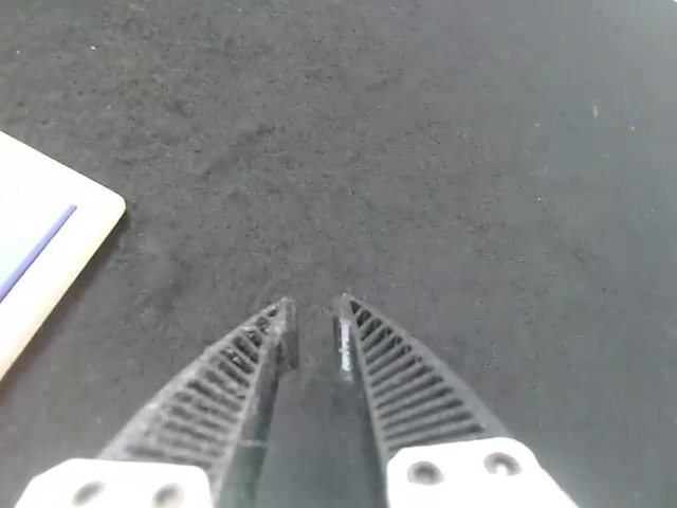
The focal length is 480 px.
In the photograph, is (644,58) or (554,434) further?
(644,58)

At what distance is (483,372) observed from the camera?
0.626 ft

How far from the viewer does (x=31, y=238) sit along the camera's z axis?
5.87 inches

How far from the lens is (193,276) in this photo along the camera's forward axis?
0.556 ft

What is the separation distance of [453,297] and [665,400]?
0.363ft

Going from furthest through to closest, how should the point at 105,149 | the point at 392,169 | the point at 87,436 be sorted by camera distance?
the point at 392,169 > the point at 105,149 > the point at 87,436

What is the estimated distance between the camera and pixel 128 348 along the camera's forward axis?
0.154 metres

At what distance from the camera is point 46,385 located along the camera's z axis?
0.144 m

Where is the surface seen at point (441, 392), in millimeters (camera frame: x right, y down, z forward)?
(22, 29, 97)

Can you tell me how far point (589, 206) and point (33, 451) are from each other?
0.833ft

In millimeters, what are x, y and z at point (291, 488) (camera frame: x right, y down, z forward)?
(-13, 78, 155)

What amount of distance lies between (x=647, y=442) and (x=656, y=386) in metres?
0.026

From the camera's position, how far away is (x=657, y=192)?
10.50 inches

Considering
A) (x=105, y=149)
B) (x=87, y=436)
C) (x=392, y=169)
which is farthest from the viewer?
(x=392, y=169)

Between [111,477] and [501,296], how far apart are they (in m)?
0.171

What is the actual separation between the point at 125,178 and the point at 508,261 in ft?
0.531

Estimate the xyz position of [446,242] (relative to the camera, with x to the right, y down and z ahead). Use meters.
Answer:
(0.050, -0.001, 0.209)

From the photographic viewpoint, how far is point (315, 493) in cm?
15.6

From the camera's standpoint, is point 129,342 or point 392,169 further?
point 392,169

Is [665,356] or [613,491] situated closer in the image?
[613,491]

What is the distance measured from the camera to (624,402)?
0.206 meters

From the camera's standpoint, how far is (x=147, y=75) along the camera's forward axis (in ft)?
0.631
